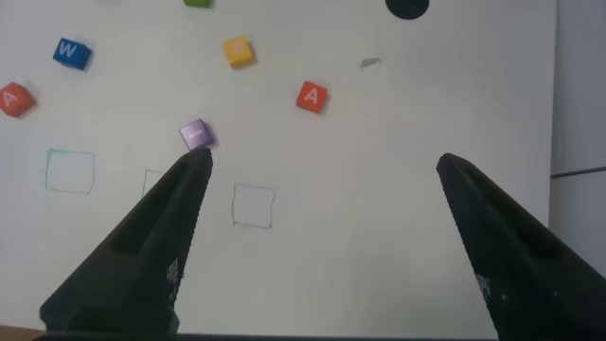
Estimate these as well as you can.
If you ran np.fliplr on the photo, which side would the block @ 72,52 appear on, right or left?

right

Which way should the wrist camera pan, left or right, to push the block @ 72,52 out of the image soonest?

right

